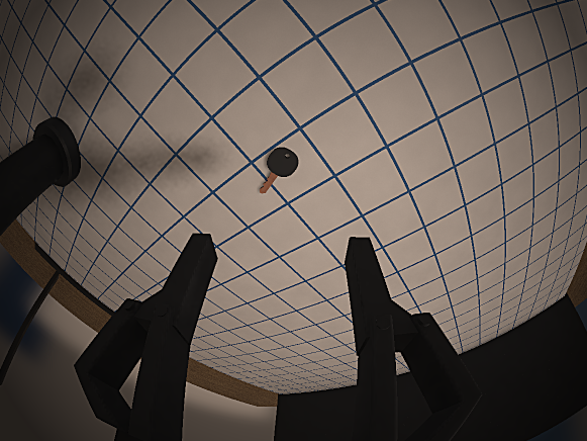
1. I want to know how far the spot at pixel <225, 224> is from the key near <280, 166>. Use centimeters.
9.1 centimeters or so.
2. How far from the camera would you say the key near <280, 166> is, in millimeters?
204 millimeters from the camera.
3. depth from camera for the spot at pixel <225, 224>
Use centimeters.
It's 25.1 centimeters away.
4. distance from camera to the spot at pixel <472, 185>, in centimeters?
Maybe 20.0 centimeters.
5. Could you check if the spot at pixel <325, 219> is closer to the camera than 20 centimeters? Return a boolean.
false
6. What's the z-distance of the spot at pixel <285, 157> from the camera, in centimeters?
About 19.9 centimeters from the camera.
